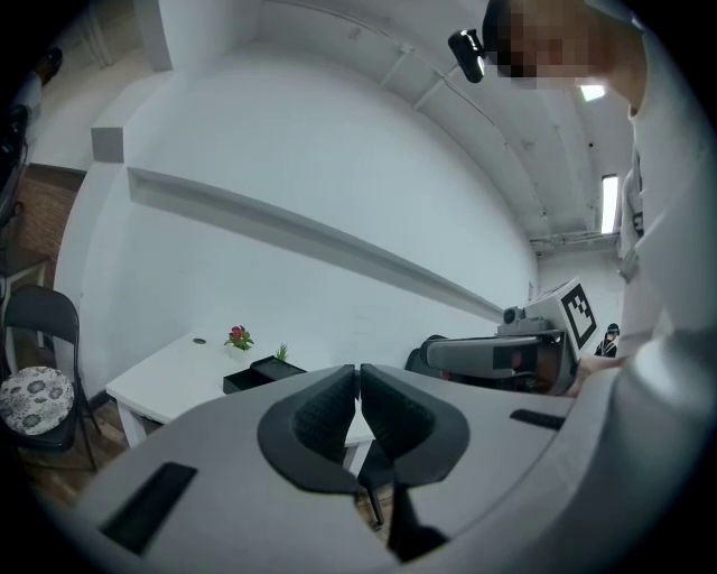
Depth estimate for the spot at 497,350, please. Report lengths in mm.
102 millimetres
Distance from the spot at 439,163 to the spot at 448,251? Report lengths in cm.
81.3 centimetres
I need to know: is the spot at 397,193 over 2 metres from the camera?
nope
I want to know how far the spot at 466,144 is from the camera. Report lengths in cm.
137.9 centimetres
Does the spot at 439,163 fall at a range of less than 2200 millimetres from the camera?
yep
